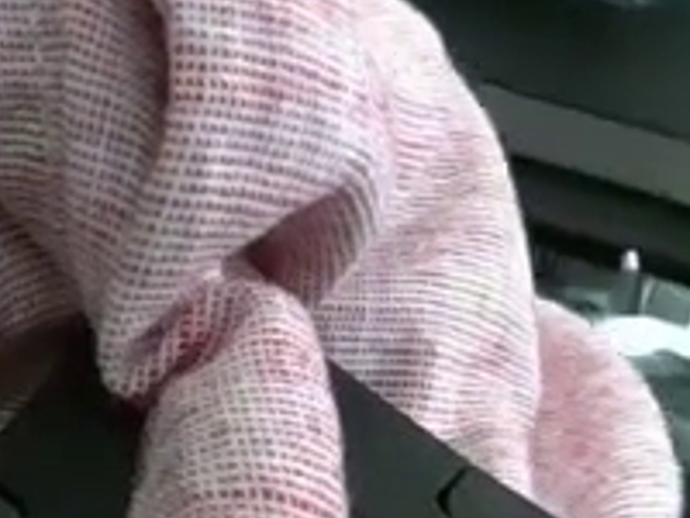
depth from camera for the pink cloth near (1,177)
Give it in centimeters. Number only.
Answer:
9.5
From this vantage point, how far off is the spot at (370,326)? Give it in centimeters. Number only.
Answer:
10.9
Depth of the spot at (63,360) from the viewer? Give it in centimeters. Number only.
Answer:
9.5
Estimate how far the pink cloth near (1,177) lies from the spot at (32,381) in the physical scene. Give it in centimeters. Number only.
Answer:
2.2
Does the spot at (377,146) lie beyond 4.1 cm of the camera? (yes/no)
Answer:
Yes
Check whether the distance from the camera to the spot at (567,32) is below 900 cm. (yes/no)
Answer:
Yes
